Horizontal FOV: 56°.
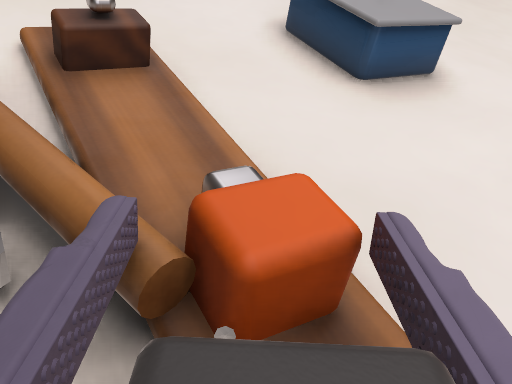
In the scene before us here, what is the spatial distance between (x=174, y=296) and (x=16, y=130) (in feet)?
0.360

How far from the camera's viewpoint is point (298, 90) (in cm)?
39.2

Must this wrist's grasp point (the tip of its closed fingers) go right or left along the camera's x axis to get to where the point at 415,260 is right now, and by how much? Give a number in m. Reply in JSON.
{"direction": "right", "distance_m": 0.044}

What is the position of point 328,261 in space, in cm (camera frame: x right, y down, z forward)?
(2.5, 2.4, 16.7)

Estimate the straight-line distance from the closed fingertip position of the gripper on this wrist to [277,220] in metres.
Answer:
0.008

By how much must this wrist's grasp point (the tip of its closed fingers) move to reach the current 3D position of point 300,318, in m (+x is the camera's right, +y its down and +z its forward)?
(0.017, 0.035, 0.013)

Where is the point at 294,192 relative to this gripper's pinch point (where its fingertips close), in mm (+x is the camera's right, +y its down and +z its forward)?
(14, -12, 14)

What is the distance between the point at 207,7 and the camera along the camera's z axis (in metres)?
0.530

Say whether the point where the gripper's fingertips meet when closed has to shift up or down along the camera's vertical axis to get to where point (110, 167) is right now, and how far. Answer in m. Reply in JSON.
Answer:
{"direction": "up", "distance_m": 0.024}

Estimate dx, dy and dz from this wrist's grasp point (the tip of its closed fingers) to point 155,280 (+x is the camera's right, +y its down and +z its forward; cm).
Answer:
(-3.4, 1.8, -0.5)

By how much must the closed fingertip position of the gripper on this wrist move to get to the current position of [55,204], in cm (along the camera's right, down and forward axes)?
(-7.8, -0.7, 2.0)

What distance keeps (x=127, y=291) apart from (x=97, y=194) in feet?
0.144

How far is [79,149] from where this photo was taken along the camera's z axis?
0.255 m

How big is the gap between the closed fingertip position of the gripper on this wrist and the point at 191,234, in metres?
0.025

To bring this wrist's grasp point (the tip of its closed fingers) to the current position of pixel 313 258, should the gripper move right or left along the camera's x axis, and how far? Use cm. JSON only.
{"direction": "right", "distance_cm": 1.9}

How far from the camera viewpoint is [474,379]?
9.3 cm

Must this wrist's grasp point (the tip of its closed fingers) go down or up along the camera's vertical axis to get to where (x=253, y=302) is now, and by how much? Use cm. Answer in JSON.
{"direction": "down", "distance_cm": 2.4}

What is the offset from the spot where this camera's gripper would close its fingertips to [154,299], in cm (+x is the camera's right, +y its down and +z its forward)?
(-3.5, 2.5, 0.0)

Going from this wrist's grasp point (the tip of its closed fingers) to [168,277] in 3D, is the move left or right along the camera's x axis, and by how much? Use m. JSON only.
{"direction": "left", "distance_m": 0.030}
